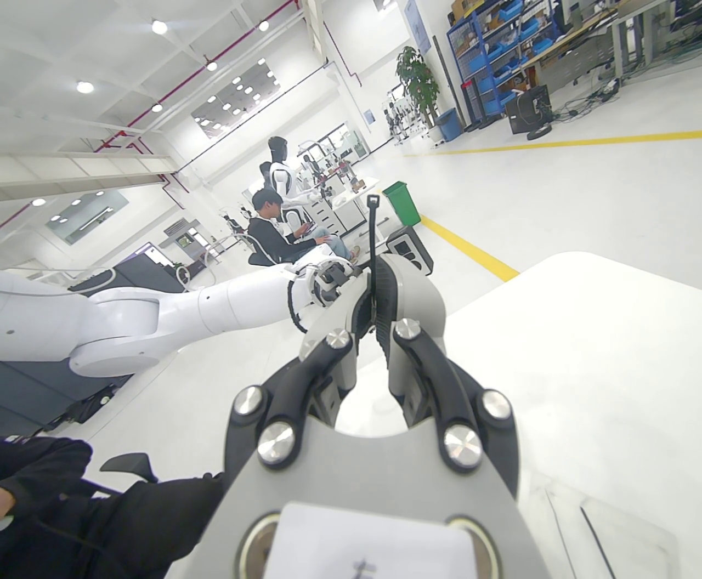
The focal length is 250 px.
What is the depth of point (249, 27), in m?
4.605
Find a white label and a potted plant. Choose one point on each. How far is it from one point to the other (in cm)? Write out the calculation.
White label: pixel (318, 541), depth ≈ 4.3 cm
Potted plant: pixel (418, 81), depth ≈ 439.2 cm
Gap across the image ≈ 355.9 cm
Depth gap = 439.2 − 4.3 = 434.9 cm
Distance = √(gap across the image² + depth gap²) = √(355.9² + 434.9²) = 562.0 cm
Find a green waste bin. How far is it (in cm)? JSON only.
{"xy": [398, 196], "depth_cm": 255.8}
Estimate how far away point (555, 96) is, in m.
3.363
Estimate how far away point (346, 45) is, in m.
4.996
